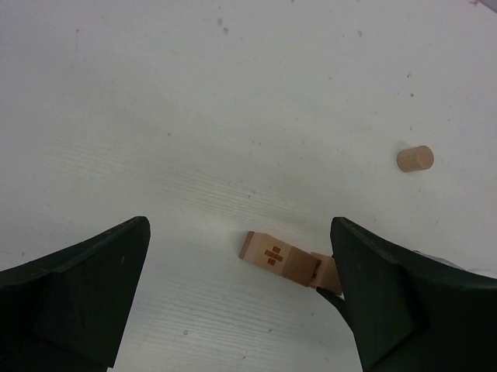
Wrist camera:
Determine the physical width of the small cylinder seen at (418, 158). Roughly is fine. 27 mm
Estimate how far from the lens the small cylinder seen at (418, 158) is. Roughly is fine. 364 mm
